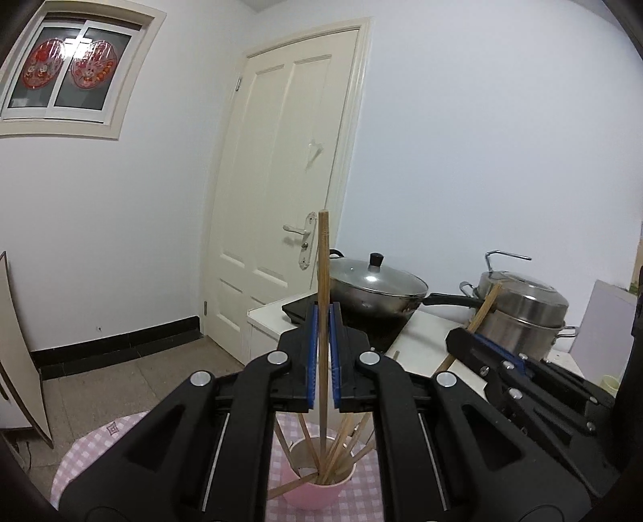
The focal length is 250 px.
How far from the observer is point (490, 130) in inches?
26.38

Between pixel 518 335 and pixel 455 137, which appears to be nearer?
pixel 518 335

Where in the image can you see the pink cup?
[318,490]

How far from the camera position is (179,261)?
4.759 ft

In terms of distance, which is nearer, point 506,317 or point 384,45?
point 506,317

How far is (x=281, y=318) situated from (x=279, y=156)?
840 millimetres

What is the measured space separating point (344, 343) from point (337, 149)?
3.307 ft

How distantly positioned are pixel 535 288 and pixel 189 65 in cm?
192.5

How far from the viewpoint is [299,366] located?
7.9 centimetres

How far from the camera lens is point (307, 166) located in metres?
1.078

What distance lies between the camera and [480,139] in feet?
2.275

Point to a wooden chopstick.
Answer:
(322, 257)

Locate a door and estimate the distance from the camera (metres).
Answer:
(289,201), 1.139 metres

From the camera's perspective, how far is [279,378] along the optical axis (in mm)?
74

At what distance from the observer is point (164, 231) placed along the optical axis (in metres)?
1.307

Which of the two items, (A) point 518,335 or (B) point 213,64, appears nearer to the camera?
(A) point 518,335

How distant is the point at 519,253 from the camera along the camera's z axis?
652 millimetres

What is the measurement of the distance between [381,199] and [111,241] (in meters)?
1.416

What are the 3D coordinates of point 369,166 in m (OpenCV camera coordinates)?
(0.178, -0.319, 0.927)

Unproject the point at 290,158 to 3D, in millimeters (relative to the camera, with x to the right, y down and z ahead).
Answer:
(-156, -423, 1125)

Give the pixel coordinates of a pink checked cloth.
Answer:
[97,446]
